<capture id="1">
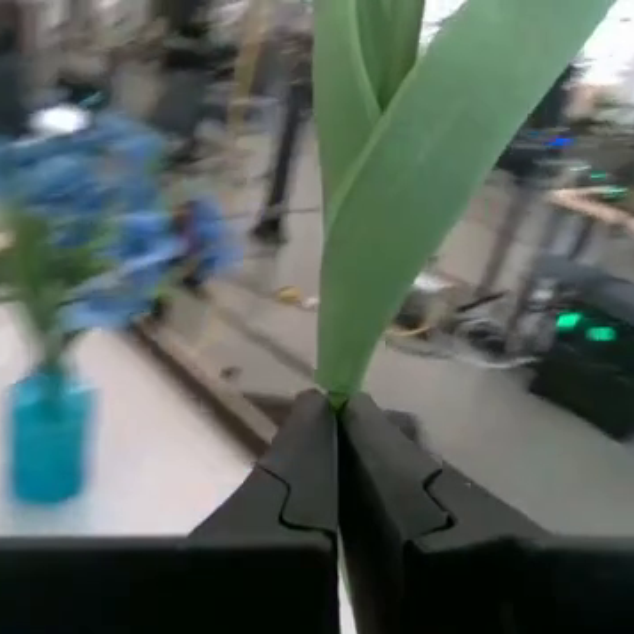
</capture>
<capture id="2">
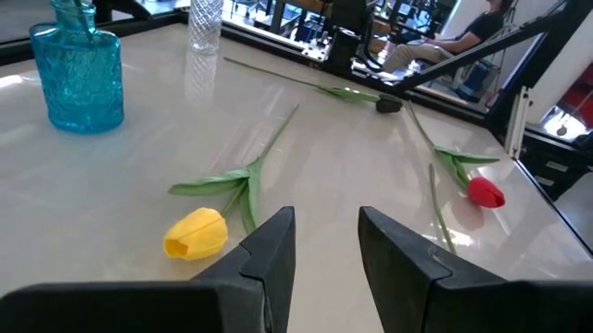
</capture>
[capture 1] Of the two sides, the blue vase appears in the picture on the left.
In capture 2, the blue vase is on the left.
